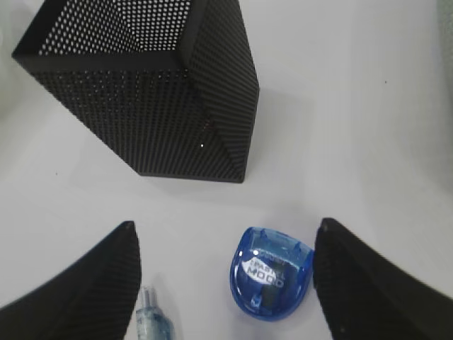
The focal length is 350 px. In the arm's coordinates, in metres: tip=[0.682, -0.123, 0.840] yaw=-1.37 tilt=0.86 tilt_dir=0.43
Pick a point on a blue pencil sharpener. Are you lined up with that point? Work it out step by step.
Blue pencil sharpener: pixel (272, 282)
Where the gripper would land if it went straight down: (251, 251)
Error right in the image ≈ 0.009 m
Error up in the image ≈ -0.015 m
Image right, in the arm's axes = (cos(yaw), sin(yaw)) = (cos(-1.37), sin(-1.37)) = (0.199, -0.980)
Image up, in the arm's axes = (-sin(yaw), cos(yaw)) = (0.980, 0.199)
Move = error right × image right + error up × image up = 0.009 × (0.199, -0.980) + (-0.015) × (0.980, 0.199) = (-0.013, -0.012) m
Goal = tip + move = (0.682, -0.123) + (-0.013, -0.012) = (0.669, -0.135) m
Distance to move = √((-0.013)² + (-0.012)²) = 0.018 m
Lined up (within 0.02 m)? 0.018 < 0.02, so yes
